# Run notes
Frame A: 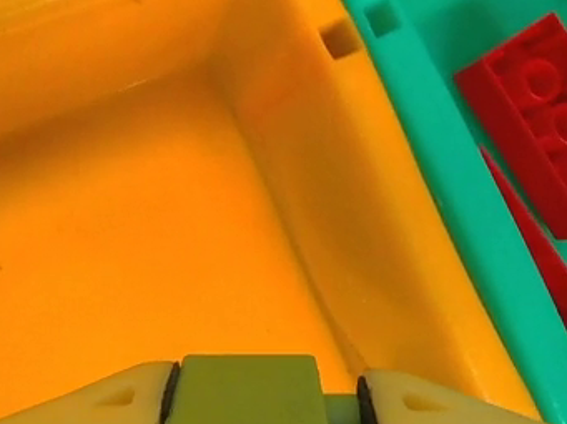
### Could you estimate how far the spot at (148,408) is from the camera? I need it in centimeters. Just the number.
7.8

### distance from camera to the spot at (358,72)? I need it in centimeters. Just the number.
12.4

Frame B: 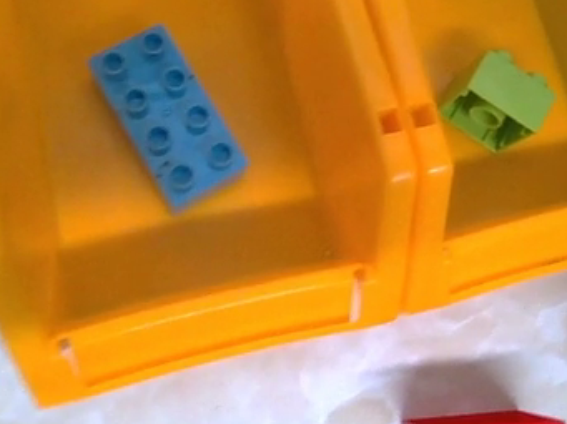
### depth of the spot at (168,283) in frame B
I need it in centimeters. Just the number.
24.3

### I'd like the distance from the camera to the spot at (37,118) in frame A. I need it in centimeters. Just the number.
17.5

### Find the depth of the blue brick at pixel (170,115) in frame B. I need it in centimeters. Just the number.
23.5

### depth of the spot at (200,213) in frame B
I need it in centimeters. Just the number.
24.9

